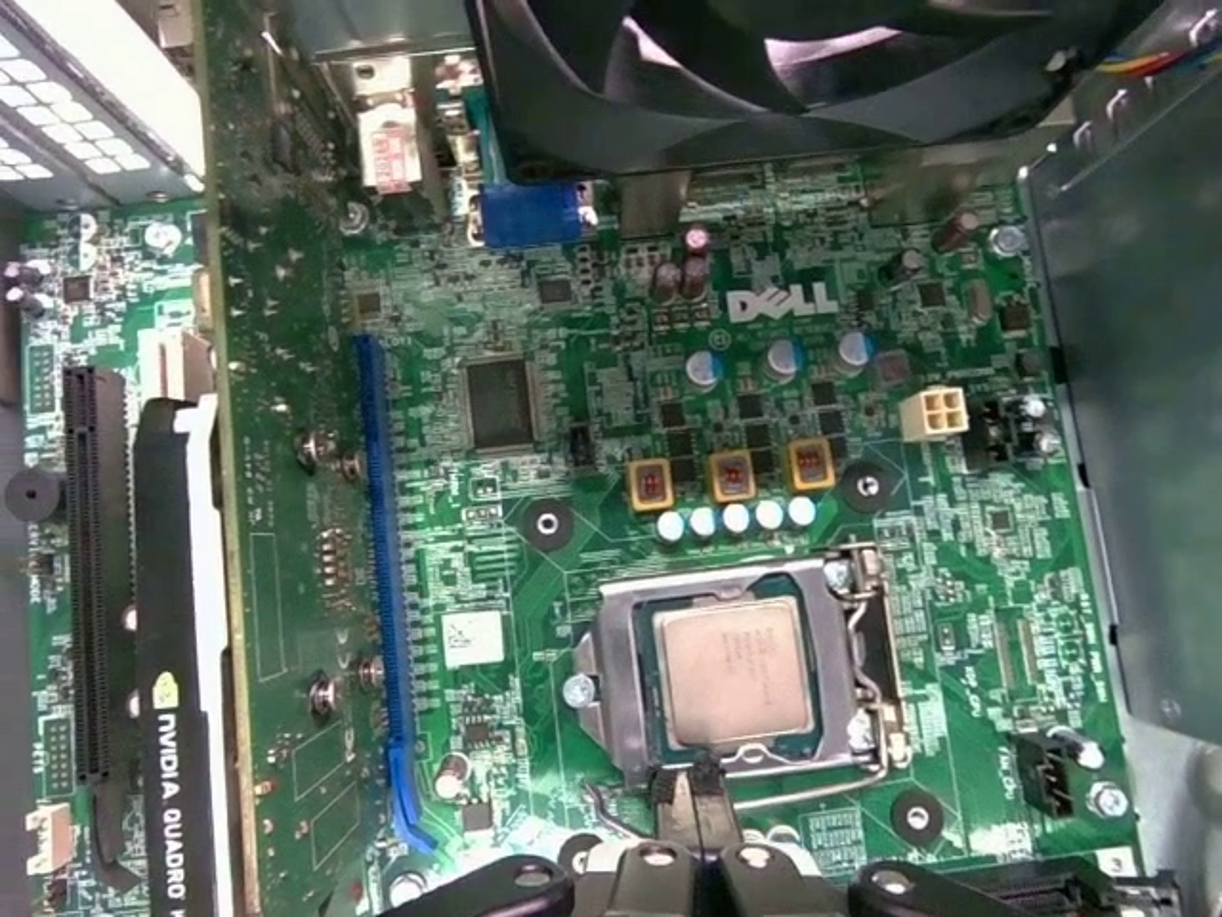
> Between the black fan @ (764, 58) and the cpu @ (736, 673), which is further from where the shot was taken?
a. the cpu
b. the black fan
a
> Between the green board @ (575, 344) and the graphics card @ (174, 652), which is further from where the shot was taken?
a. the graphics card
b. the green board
b
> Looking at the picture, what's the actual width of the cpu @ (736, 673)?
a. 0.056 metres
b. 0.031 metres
b
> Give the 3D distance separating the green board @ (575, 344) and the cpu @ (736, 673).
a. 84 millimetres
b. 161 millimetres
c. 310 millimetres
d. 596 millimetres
a
